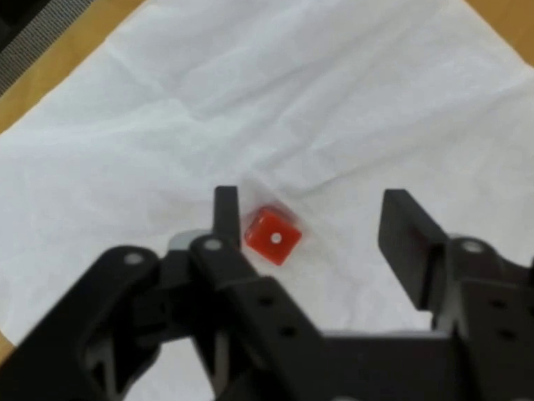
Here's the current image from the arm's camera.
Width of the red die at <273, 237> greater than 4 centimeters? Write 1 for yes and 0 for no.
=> 0
